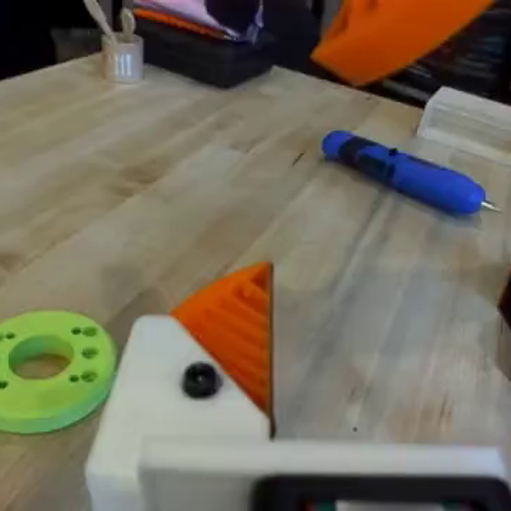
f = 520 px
What's the blue screwdriver seen at column 432, row 183's width (cm)? Leave out the unit.
4.3

Please tell me whether the blue screwdriver seen at column 432, row 183 or the lime-green round disc seen at column 24, row 405 is farther from the camera.
blue screwdriver

Length of the blue screwdriver seen at column 432, row 183 (cm)? Leave out the unit.
22.5

The lime-green round disc seen at column 24, row 405 from the blue screwdriver seen at column 432, row 183, distance (cm)? Leave out the unit.
46.3

